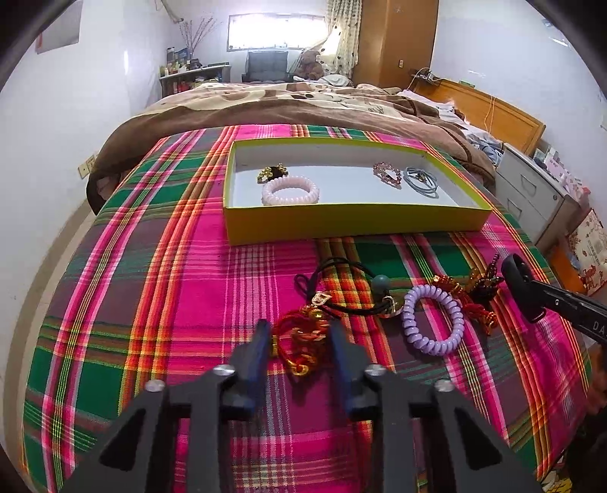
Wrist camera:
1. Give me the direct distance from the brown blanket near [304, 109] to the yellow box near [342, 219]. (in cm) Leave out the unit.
77.9
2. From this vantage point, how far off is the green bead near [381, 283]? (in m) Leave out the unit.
0.145
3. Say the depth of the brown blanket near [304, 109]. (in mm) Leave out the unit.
727
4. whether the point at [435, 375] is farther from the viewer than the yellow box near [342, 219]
no
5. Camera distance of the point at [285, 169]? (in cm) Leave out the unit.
23.1
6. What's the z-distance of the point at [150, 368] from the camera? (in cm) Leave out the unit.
10.4
